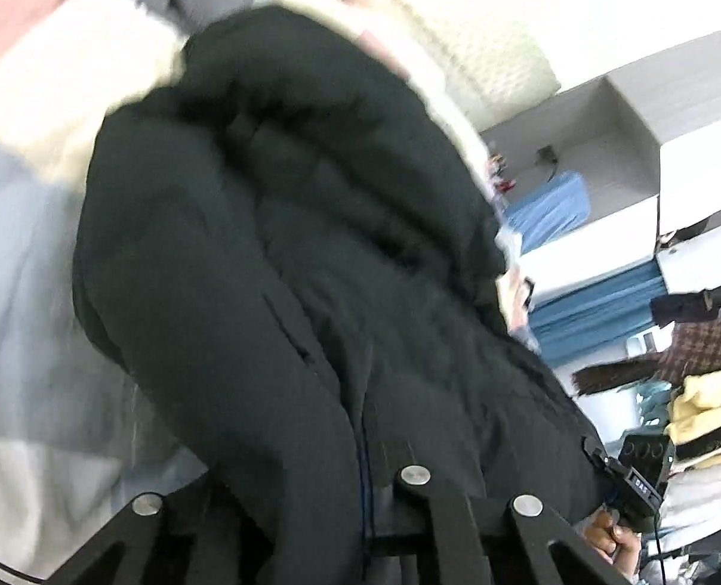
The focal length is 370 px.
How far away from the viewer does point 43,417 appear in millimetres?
121

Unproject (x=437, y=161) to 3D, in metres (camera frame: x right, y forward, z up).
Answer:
(0.075, 0.333, 0.126)

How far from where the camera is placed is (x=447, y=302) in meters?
0.380

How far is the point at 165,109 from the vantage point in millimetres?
196

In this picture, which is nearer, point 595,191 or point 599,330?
point 595,191

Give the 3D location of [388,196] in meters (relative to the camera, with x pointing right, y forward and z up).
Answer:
(0.025, 0.315, 0.084)

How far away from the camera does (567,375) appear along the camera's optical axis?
1972 millimetres

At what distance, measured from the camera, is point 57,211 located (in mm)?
160

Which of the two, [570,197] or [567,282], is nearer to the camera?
[570,197]

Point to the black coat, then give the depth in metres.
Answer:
[293, 286], 0.225 metres

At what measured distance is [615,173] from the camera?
1.329 metres

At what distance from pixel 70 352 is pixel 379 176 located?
0.263 m

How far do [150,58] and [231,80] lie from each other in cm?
14.8

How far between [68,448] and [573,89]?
1.789 m

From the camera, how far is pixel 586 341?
1.886 m

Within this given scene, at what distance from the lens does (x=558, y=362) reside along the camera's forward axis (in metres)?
1.992

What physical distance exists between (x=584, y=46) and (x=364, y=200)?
5.089 feet

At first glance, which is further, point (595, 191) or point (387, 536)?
point (595, 191)
